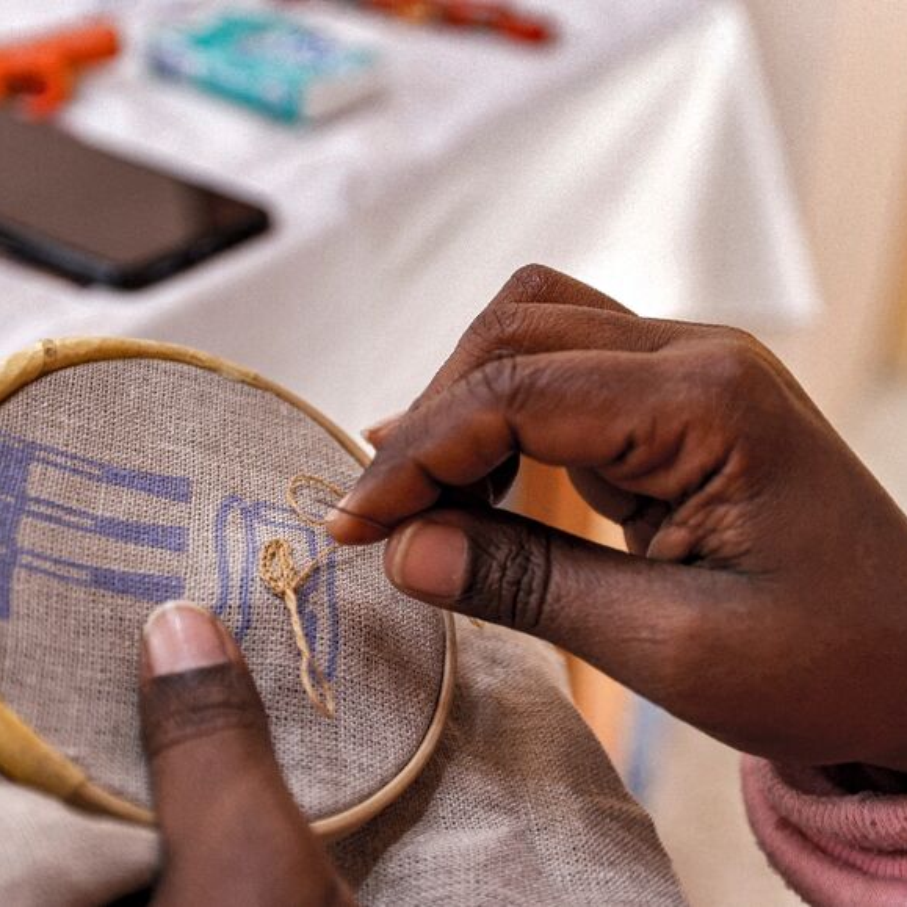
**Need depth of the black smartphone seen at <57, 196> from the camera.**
73.6 cm.

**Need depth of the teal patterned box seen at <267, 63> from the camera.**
84.0 cm.

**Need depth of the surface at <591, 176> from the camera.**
90.6 cm.

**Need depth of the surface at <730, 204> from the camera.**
101.5 cm.

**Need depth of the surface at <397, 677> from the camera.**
48.4 cm.

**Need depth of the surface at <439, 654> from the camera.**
49.6 cm.

